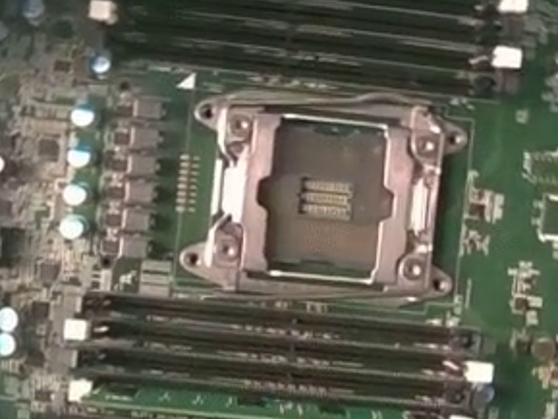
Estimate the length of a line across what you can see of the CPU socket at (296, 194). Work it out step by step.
Physical size ≈ 8.5 cm
Edge pixels: (213, 190), (436, 202)
Size in pixels = √((436 - 213)² + (202 - 190)²) = 223 px
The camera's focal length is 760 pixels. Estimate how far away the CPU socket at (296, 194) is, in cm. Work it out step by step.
Distance from the camera = focal length × physical size / size in pixels = 760 × 8.5 / 223 = 29.0 cm
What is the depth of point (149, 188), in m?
0.287
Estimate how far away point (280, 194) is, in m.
0.291
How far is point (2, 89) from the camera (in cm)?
29.0
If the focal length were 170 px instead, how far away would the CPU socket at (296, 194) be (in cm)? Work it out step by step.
Distance from the camera = focal length × physical size / size in pixels = 170 × 8.5 / 223 = 6.5 cm
